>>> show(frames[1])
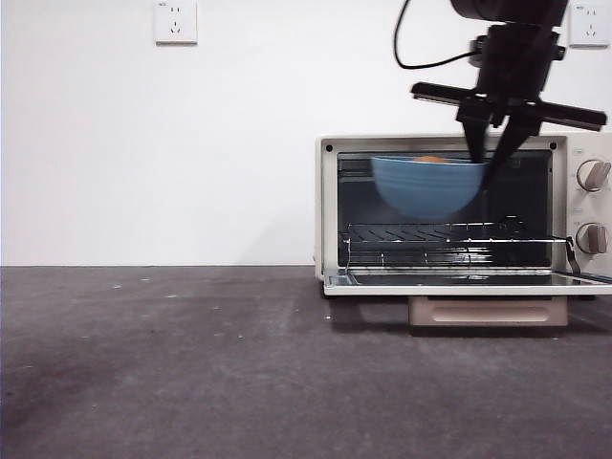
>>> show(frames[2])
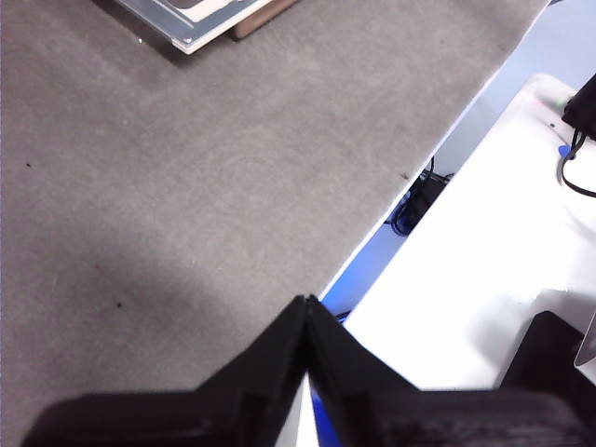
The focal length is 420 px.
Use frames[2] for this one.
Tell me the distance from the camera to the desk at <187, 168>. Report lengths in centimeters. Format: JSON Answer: {"estimate_cm": 37.3}
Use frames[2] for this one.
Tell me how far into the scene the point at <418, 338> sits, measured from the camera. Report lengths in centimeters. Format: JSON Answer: {"estimate_cm": 33.6}
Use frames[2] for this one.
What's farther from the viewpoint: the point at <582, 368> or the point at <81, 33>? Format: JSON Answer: {"estimate": "point at <81, 33>"}
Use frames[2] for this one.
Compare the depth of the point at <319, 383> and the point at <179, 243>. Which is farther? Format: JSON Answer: {"estimate": "point at <179, 243>"}
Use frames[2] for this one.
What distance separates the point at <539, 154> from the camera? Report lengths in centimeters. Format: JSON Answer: {"estimate_cm": 44.7}
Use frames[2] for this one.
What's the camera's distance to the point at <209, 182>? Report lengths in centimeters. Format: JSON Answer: {"estimate_cm": 37.0}
